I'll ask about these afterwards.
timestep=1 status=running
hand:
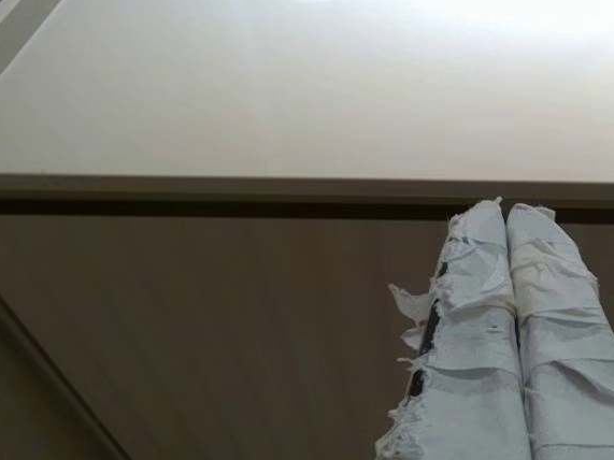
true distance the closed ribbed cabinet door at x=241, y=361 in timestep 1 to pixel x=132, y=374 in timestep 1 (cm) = 11.8
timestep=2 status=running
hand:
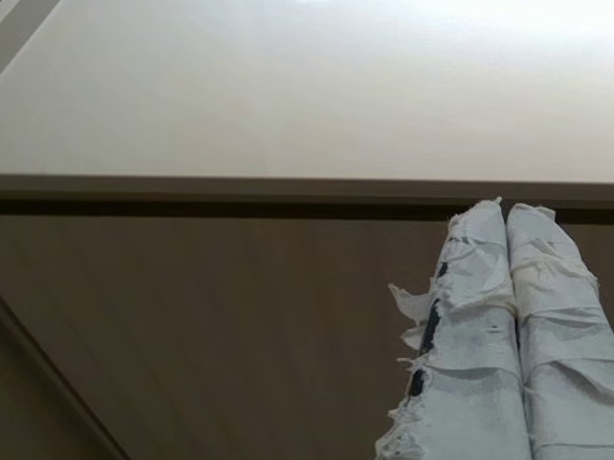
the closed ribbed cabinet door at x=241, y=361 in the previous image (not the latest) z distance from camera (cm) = 64.9
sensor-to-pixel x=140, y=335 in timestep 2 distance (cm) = 64.5
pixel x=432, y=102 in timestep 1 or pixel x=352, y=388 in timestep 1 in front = pixel x=432, y=102 in timestep 1
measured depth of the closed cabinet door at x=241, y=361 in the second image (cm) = 64.8
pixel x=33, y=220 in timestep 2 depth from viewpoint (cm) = 54.6
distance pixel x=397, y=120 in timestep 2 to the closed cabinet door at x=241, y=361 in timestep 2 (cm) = 27.3
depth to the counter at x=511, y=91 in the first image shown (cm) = 50.9
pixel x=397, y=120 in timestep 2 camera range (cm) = 50.3
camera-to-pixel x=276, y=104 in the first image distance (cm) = 53.6
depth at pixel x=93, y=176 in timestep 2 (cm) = 50.8
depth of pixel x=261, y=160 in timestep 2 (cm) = 49.0
